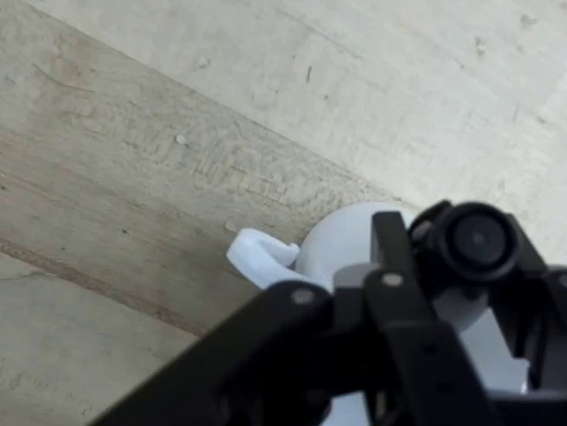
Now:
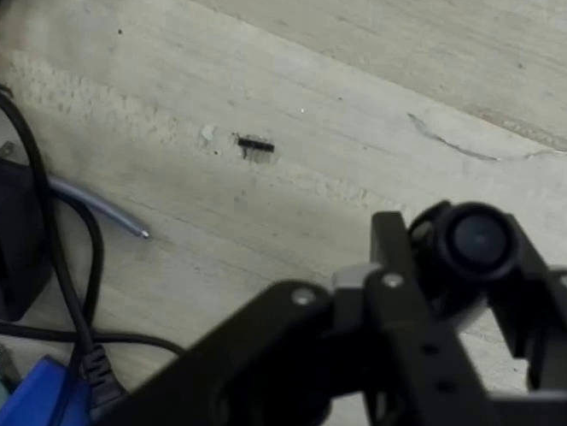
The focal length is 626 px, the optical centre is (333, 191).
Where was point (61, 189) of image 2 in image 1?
out of view
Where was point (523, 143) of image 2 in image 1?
[13, 263]
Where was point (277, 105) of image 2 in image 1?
out of view
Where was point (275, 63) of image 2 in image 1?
out of view
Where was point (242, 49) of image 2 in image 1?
out of view
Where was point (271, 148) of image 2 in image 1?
out of view
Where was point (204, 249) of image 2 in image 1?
out of view
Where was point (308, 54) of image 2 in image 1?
out of view
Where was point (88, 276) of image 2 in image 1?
out of view
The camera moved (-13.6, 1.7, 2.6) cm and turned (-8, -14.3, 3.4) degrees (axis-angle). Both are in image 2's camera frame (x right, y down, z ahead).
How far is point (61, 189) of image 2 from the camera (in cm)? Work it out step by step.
In image 1: out of view, so can't triangulate
Depth ≈ 26.9 cm
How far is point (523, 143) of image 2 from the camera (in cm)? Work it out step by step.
In image 1: (13, 263)
Lens distortion: small
With the camera's turn undone = (13, 263) rotated by (8, 14.3, -3.4) degrees = (195, 185)
Parallax in x = 195 - 523 = -328 px
Pixels from centre = 195 - 333 = -138 px
Depth = (focal length · move right - pixels from centre · move ahead) / parallax = (626 · (-13.6) - (-138) · 2.6) / (-328) = (-8513.6 - (-358.8)) / (-328) = -8154.8 / (-328) = 24.9 cm
